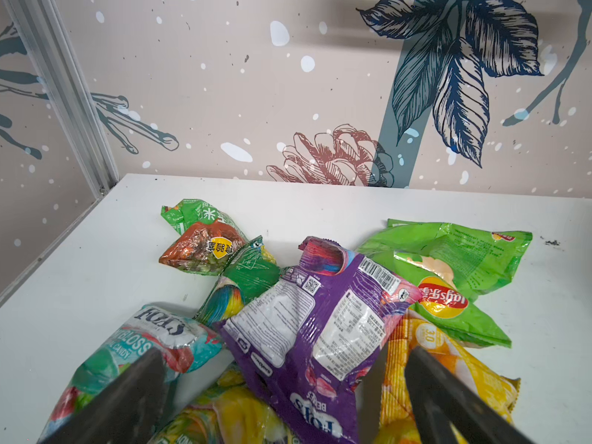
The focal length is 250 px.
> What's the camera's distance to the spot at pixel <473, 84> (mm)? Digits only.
448
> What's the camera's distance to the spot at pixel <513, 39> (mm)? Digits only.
413
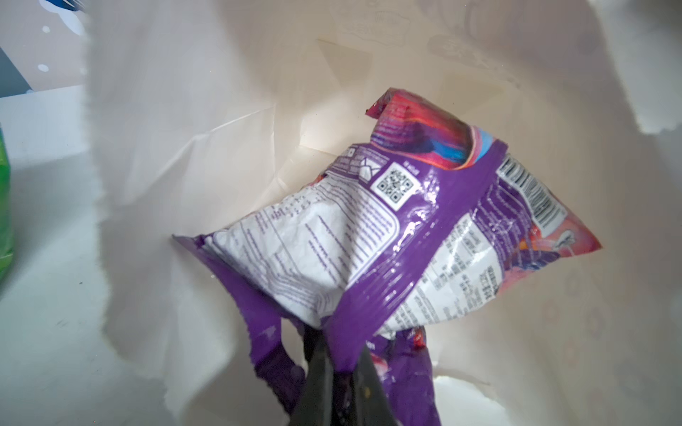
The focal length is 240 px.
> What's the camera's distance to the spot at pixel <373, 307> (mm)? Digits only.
82
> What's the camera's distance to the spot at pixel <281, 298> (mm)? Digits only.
91
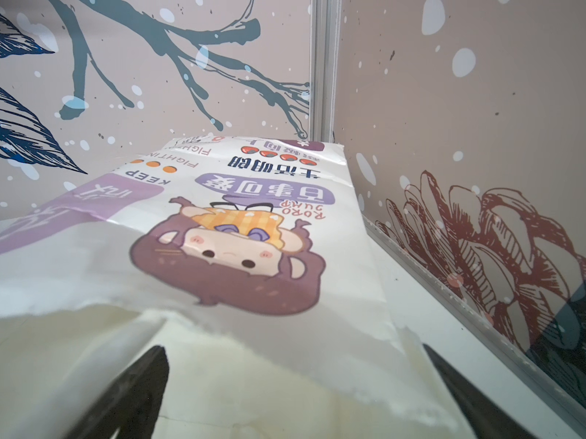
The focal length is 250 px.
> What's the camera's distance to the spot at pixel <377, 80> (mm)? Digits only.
351
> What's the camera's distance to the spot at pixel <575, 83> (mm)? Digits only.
175
